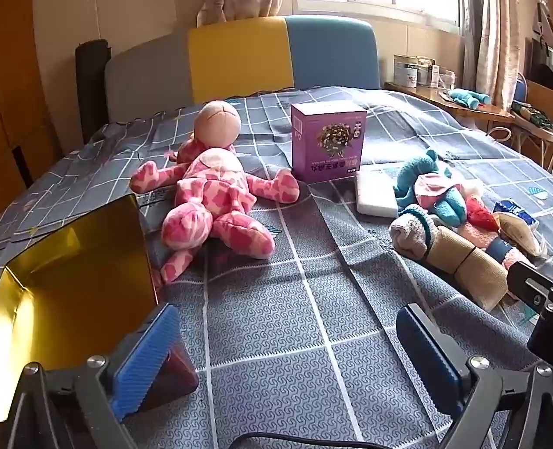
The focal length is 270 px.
- distance from camera to the purple printed carton at pixel <328, 140> (mm): 375
- the open gold-lined box at pixel <72, 271> depth (mm): 295
- the pink spotted plush toy at pixel <211, 201> vs pixel <371, 330> farther: pink spotted plush toy at pixel <211, 201>
